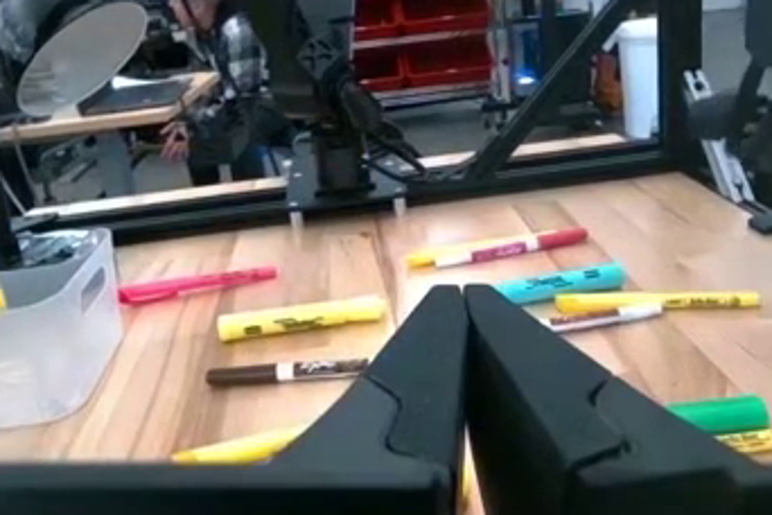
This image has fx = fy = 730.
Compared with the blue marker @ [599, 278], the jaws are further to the left in the image.
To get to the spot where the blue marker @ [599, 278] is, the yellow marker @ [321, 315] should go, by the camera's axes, 20.3 cm right, 2.5 cm up and 0.7 cm forward.
